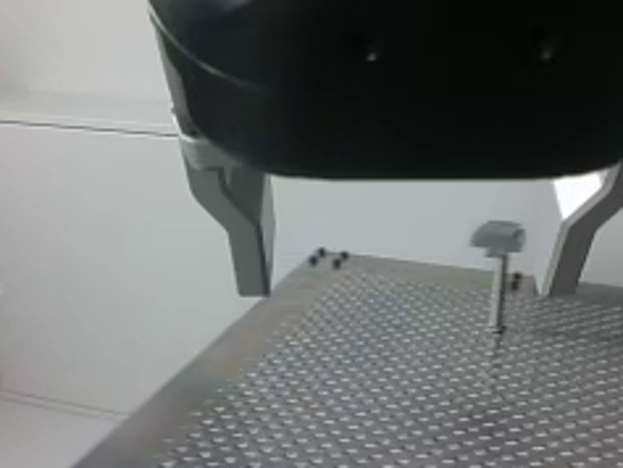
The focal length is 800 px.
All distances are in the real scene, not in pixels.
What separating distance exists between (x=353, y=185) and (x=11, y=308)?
0.918m

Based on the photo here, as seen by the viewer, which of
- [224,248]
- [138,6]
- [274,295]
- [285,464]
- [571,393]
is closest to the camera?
[285,464]

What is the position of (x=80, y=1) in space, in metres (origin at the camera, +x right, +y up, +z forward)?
(-0.515, 0.519, 1.823)

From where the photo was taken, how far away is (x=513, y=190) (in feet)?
4.415

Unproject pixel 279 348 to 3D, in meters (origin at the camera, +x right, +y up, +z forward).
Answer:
(-0.030, -0.108, 0.751)

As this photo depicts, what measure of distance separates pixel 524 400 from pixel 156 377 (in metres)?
1.266

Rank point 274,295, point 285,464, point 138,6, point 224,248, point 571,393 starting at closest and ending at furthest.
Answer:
point 285,464
point 571,393
point 274,295
point 224,248
point 138,6

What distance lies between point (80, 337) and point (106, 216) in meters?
0.327

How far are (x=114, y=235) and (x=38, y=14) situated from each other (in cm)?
58.0

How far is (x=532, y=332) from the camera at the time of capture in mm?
777

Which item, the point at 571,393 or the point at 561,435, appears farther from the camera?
the point at 571,393

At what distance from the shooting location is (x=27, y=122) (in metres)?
1.679

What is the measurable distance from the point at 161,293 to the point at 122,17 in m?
0.621

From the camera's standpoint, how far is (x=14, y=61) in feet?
6.378

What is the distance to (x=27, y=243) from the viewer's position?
1790 millimetres

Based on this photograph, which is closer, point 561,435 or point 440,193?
point 561,435

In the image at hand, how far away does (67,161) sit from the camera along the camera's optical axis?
65.81 inches

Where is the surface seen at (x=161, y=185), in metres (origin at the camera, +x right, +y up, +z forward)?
(-0.297, 0.096, 1.601)

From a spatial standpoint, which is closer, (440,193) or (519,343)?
(519,343)

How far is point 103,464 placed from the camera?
580 millimetres

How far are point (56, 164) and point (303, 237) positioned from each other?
55.9 centimetres

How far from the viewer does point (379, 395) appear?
668 millimetres

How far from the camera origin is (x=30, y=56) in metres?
1.921
